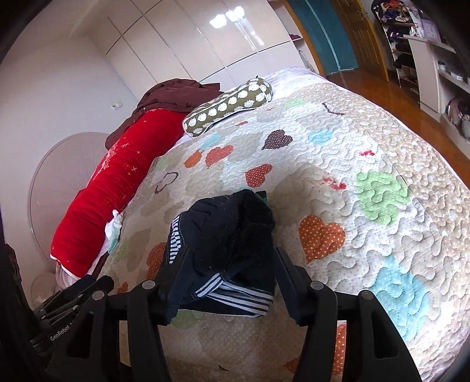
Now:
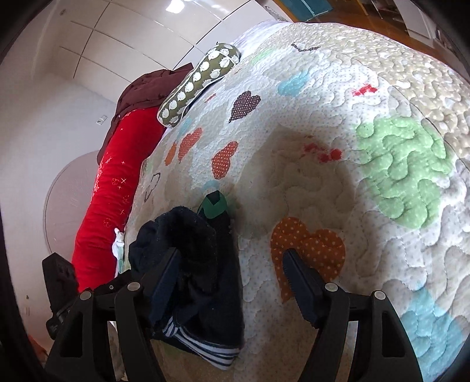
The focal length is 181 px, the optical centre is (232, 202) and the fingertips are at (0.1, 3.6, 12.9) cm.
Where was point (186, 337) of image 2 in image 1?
[221, 292]
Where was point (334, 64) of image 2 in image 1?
[352, 131]
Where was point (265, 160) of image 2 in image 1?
[295, 182]
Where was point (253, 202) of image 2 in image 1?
[285, 205]
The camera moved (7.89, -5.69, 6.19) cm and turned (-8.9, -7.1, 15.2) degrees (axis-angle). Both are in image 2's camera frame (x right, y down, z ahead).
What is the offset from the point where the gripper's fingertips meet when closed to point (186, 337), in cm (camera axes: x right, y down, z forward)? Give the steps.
In image 1: (221, 292)
Lens distortion: too large to triangulate
Estimated depth ≈ 11.8 cm
Right of the camera ≈ -3.8 cm
Down from the camera ≈ 11.4 cm
From the fingertips = (right, down, depth) - fingertips = (-3.8, 11.4, 11.8) - (0.1, 3.6, 12.9) = (-3.9, 7.8, -1.1) cm
Between the fingers? no
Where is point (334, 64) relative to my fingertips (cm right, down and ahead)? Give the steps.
In image 1: (352, 131)
Lens distortion: too large to triangulate
Estimated depth ≈ 14.4 cm
Right of the camera ≈ 12.4 cm
Down from the camera ≈ -16.7 cm
From the fingertips = (right, down, depth) - fingertips = (12.4, -16.7, 14.4) - (0.1, 3.6, 12.9) = (12.3, -20.3, 1.5) cm
Between the fingers? no
